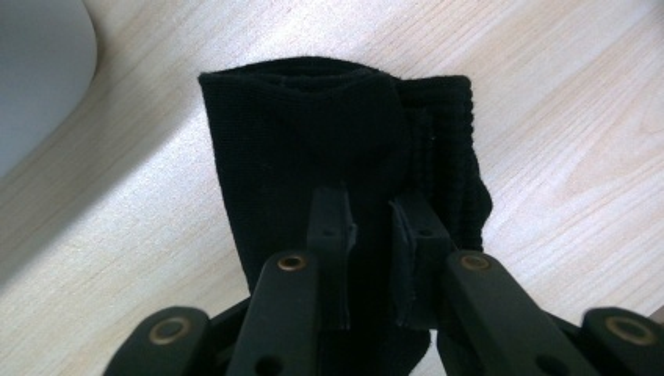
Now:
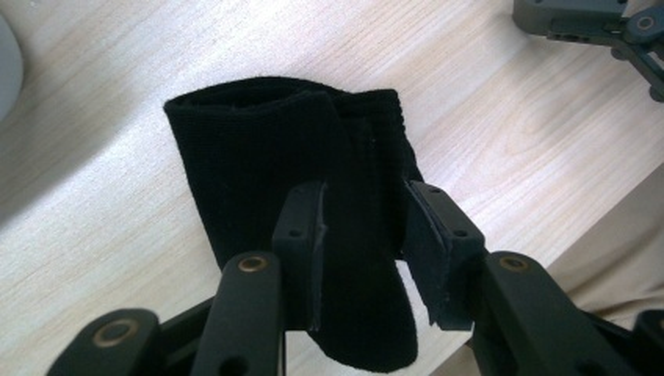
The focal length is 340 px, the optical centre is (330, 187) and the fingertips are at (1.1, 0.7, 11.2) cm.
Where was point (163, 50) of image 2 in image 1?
[234, 23]
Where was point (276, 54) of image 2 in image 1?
[357, 20]
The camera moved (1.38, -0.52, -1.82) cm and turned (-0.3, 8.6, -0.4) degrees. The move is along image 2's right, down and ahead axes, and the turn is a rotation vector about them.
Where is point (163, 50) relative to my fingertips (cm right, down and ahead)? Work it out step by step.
Same point in image 1: (234, 23)
Lens distortion: small
With the camera's turn undone = (234, 23) rotated by (0.3, -8.6, 0.4) degrees = (177, 11)
Shift in y = 11 - 50 = -39 px
Pixels from centre = 11 - 187 = -176 px
Depth = (focal length * move down - pixels from centre * move ahead) / shift = (340 * (-0.52) - (-176) * (-1.82)) / (-39) = (-176.8 - 320.32) / (-39) = -497.12 / (-39) = 12.7 cm
Right of the camera = (x - centre x) * depth / focal length = (163 - 330) * 12.7 / 340 = -6.2 cm
Down from the camera = (y - centre y) * depth / focal length = (50 - 187) * 12.7 / 340 = -5.1 cm
Offset = (right, down, depth) - fingertips = (-6.2, -5.1, 12.7) - (1.1, 0.7, 11.2) = (-7.3, -5.8, 1.5) cm
Between the fingers? no
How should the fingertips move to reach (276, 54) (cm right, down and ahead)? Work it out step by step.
Same point in image 1: (357, 20)
Lens distortion: small
With the camera's turn undone = (357, 20) rotated by (0.3, -8.6, 0.4) degrees = (307, 18)
Shift in y = 18 - 54 = -36 px
Pixels from centre = 18 - 187 = -169 px
Depth = (focal length * move down - pixels from centre * move ahead) / shift = (340 * (-0.52) - (-169) * (-1.82)) / (-36) = (-176.8 - 307.58) / (-36) = -484.38 / (-36) = 13.5 cm
Right of the camera = (x - centre x) * depth / focal length = (276 - 330) * 13.5 / 340 = -2.1 cm
Down from the camera = (y - centre y) * depth / focal length = (54 - 187) * 13.5 / 340 = -5.3 cm
Offset = (right, down, depth) - fingertips = (-2.1, -5.3, 13.5) - (1.1, 0.7, 11.2) = (-3.2, -6.0, 2.3) cm
Between the fingers? no
